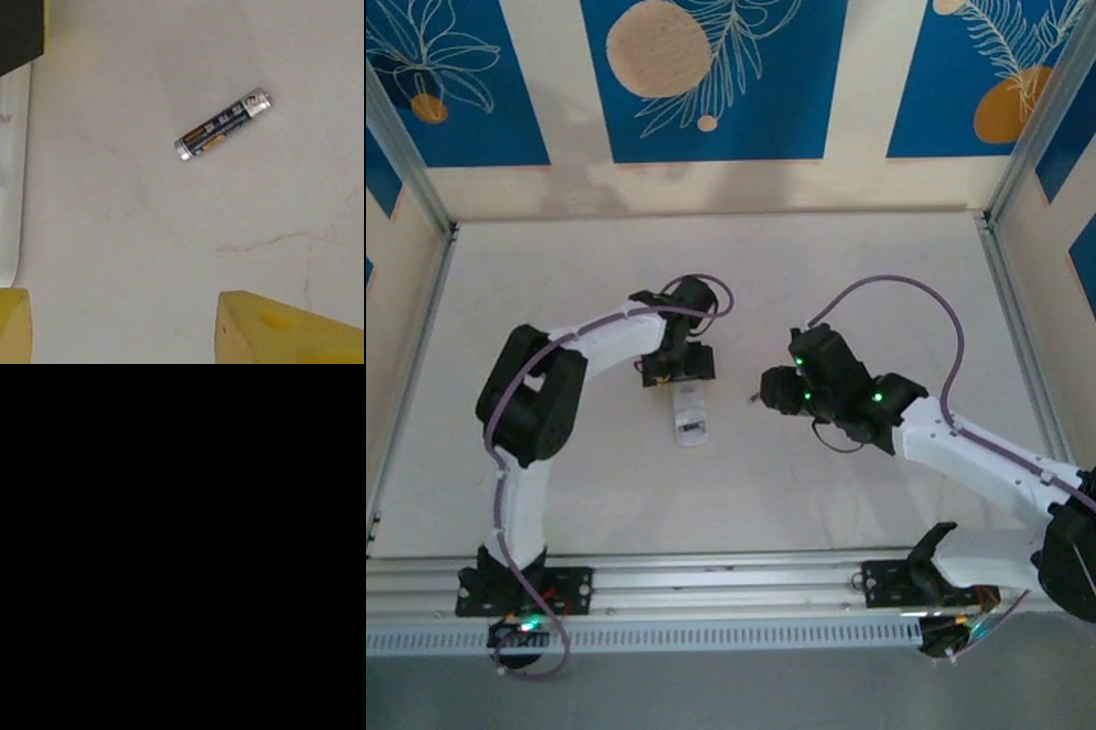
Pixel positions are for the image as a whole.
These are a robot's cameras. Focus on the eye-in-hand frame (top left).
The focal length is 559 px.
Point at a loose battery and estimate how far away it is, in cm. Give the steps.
Position in the image: (221, 125)
Edges: (179, 153), (270, 93)
Size in pixels = √((270 − 179)² + (153 − 93)²) = 109 px
Real size ≈ 4.5 cm
Depth = focal length × real size / size in pixels = 559 × 4.5 / 109 = 23.1 cm
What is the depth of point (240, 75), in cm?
23.3
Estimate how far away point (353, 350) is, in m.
0.071
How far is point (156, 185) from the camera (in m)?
0.239
